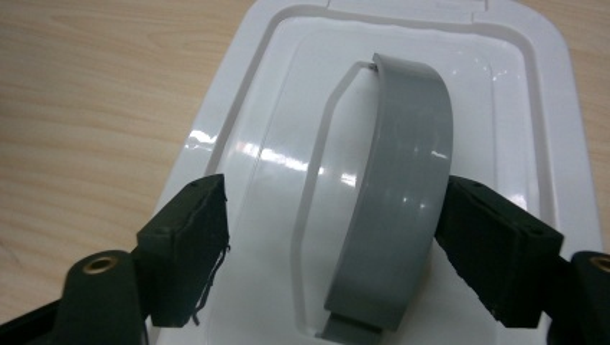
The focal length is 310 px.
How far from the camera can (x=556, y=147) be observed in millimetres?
137

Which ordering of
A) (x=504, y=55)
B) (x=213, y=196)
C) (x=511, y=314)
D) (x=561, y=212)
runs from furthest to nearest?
(x=504, y=55), (x=561, y=212), (x=213, y=196), (x=511, y=314)

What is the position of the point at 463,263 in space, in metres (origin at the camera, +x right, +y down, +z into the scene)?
(0.041, 0.024, 0.080)

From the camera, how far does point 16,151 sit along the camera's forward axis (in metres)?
0.162

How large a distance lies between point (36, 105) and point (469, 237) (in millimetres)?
221

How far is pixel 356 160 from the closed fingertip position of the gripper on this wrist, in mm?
40

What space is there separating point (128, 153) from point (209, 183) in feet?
0.297

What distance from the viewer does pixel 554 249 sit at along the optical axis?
6.2 cm

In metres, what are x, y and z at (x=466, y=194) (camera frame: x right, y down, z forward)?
(0.041, 0.006, 0.079)

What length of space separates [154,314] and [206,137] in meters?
0.099

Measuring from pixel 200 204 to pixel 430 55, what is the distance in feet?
0.496

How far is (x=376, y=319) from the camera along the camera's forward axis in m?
0.097

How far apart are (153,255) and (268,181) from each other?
8.2 centimetres

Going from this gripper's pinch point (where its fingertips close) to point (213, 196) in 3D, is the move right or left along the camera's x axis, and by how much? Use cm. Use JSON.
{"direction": "left", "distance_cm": 3.4}

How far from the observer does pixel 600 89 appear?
6.09 inches

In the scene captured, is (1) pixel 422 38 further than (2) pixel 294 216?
Yes

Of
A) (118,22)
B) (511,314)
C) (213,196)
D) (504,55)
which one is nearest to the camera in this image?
(511,314)

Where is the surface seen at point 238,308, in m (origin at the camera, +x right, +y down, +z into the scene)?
(-0.026, 0.054, 0.123)

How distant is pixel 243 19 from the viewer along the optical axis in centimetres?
18.9

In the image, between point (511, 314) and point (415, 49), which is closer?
point (511, 314)

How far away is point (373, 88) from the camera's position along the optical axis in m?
0.164

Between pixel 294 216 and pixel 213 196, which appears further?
pixel 294 216

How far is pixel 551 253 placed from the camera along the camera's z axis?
0.205 ft

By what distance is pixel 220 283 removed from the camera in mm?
127

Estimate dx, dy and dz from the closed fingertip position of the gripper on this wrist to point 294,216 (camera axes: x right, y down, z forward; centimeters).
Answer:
(-1.3, 1.3, 2.5)

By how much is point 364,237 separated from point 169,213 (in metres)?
0.054

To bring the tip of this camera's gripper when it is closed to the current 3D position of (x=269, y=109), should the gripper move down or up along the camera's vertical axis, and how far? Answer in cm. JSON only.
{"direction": "up", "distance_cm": 3.9}
